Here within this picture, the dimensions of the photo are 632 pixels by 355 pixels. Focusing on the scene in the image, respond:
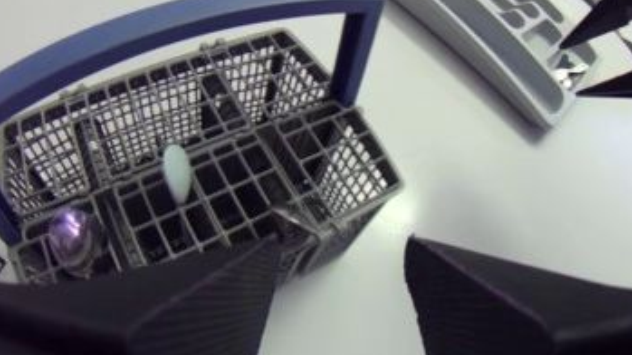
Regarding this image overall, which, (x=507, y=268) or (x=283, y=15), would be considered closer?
(x=507, y=268)

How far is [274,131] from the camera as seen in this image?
24.0cm

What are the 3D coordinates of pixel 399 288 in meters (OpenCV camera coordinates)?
(0.069, 0.095, 0.332)

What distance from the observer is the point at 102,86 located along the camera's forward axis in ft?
0.75

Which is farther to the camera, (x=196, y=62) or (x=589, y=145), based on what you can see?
(x=589, y=145)

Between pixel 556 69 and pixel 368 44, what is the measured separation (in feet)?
1.57

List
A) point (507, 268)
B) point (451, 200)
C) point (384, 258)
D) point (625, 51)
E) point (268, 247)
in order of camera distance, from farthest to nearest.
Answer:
point (625, 51) > point (451, 200) > point (384, 258) > point (268, 247) > point (507, 268)

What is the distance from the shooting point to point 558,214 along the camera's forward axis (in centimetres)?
40.7

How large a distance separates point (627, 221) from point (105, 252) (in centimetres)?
56.5

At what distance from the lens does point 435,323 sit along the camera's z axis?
84 millimetres

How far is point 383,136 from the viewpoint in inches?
16.03

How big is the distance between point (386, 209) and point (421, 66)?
206 mm

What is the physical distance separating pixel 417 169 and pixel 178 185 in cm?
26.8

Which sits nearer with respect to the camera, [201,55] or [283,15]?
[283,15]

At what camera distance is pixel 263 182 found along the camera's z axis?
22.4 centimetres

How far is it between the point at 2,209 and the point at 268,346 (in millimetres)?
208

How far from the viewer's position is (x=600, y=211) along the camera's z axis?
0.42m

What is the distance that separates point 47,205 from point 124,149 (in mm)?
57

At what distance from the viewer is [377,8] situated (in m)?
0.19

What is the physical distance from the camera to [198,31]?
14.0 cm

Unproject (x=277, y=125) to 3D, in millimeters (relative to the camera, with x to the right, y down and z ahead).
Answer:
(-22, -30, 239)

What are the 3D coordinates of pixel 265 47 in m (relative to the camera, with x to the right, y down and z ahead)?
(-0.037, -0.091, 0.279)

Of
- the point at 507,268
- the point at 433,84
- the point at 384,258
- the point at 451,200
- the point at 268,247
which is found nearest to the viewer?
the point at 507,268
